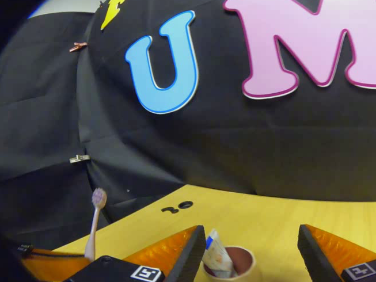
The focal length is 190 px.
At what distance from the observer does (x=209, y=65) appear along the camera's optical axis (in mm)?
425

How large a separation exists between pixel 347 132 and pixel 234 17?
38.9cm

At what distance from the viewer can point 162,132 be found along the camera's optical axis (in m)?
0.644

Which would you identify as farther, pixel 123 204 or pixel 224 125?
pixel 123 204

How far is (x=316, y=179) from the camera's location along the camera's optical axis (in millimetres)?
365

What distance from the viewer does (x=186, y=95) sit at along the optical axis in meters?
0.501

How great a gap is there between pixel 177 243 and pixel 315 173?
399 mm

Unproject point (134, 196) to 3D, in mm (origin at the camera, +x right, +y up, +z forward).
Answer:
(-273, -285, 825)

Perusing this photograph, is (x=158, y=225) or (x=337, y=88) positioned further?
(x=158, y=225)

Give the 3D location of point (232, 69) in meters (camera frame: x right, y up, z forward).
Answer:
(0.092, 0.187, 0.387)

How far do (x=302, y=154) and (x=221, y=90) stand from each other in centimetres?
26.3

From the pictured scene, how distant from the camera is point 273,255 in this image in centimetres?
27.0

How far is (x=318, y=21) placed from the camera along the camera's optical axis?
0.216m

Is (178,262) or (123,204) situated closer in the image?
(178,262)

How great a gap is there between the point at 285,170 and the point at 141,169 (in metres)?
0.559

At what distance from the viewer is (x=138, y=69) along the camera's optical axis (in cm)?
56.8

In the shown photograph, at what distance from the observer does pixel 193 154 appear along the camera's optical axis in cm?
60.6
